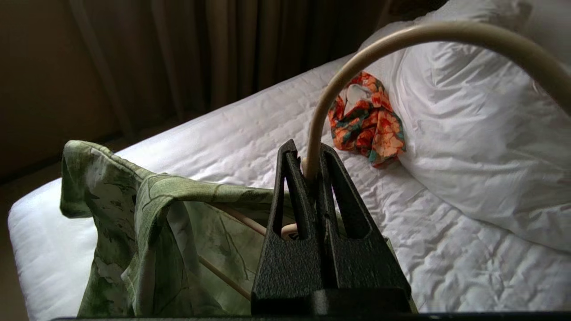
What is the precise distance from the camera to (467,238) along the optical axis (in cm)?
83.8

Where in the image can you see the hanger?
(379, 48)

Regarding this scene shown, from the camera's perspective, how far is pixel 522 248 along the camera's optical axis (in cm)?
83.5

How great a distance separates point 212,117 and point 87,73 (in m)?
1.01

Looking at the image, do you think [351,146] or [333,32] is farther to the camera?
[333,32]

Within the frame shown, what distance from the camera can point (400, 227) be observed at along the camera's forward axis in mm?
842

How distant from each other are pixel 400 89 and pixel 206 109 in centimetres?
137.2

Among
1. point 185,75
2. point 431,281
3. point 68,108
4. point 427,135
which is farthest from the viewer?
point 185,75

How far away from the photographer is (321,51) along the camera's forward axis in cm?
206.9

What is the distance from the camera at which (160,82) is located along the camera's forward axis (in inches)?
70.73

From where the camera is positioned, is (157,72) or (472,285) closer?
(472,285)

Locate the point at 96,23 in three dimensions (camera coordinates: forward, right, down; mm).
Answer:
(1416, -956, -691)

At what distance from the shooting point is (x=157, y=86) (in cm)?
180.3

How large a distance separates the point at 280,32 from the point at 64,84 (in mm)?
1235

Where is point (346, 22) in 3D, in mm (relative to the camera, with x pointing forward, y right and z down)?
(1986, 418, -969)

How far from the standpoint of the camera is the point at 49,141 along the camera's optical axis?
158.9 centimetres

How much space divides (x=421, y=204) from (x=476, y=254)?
197 millimetres

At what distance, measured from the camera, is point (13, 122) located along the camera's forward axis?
141.6cm
